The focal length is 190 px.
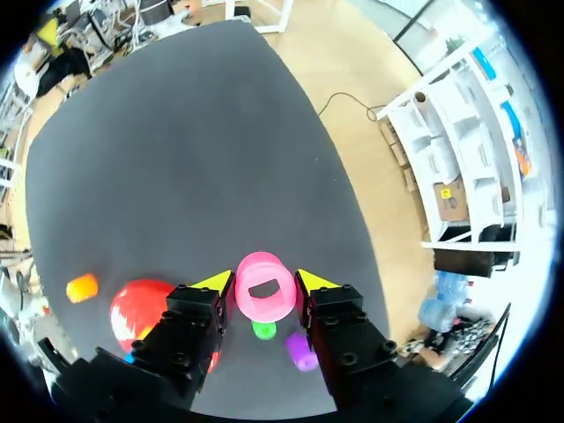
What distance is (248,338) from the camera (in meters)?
0.212

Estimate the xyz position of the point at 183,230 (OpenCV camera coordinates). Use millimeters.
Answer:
(-107, 30, 210)

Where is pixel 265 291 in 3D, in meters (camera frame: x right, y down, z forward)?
(-0.007, 0.110, 0.222)

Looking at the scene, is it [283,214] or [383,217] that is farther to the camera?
[383,217]

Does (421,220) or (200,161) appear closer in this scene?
(200,161)

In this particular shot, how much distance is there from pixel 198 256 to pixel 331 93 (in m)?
1.350

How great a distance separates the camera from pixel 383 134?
1145mm

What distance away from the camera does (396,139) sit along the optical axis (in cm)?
110.6

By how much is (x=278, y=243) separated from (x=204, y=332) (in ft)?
0.575

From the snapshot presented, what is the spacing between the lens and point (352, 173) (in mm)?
1079

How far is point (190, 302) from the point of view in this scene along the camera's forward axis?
6.8 cm

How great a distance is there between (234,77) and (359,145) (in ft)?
3.614

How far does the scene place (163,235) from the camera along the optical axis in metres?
0.204

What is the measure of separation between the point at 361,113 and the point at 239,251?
1369 millimetres

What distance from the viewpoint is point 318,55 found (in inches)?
44.78

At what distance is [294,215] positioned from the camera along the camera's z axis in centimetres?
23.5

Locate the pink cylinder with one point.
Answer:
(263, 300)

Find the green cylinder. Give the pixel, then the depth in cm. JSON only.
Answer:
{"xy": [263, 330], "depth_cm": 16.6}

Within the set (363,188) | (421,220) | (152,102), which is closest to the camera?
(152,102)
